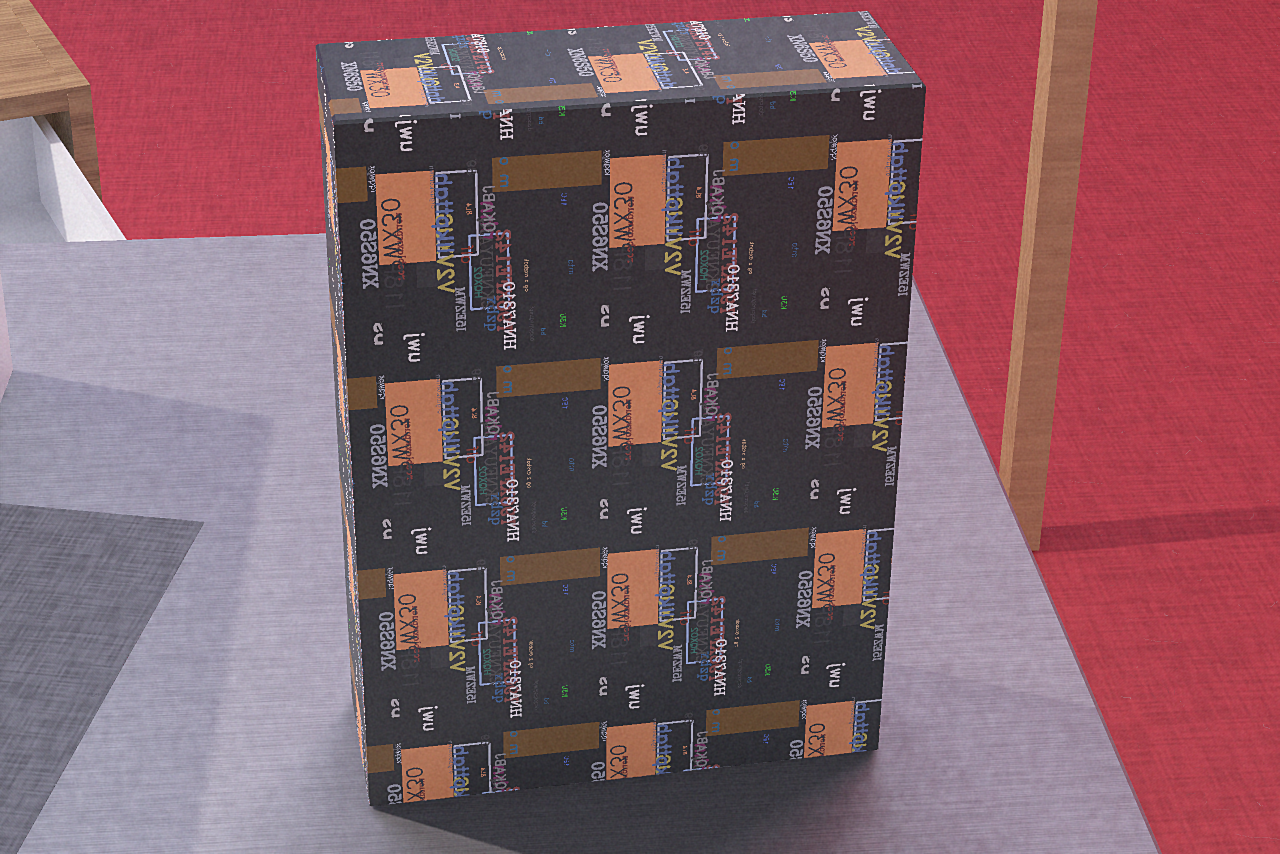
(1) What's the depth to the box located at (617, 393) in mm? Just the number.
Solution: 686
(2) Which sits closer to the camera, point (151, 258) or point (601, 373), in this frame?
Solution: point (601, 373)
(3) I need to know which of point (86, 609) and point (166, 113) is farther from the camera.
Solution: point (166, 113)
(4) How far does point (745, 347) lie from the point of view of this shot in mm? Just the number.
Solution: 687
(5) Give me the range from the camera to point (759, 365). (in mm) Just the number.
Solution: 690
